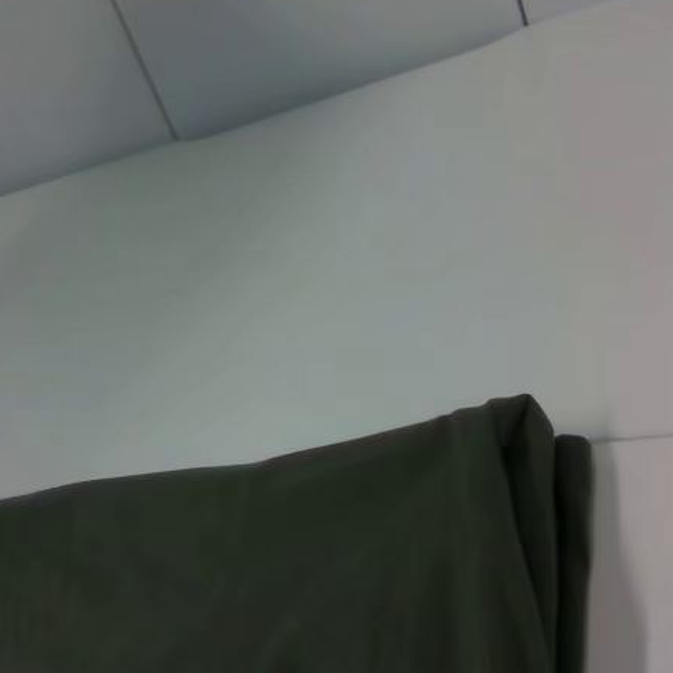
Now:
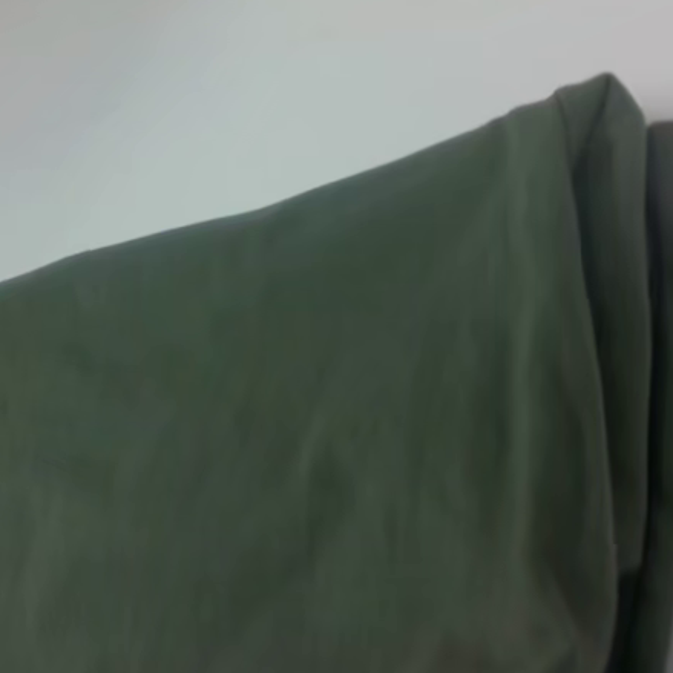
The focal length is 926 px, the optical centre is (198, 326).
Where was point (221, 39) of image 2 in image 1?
[176, 446]
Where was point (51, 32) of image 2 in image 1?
[17, 396]
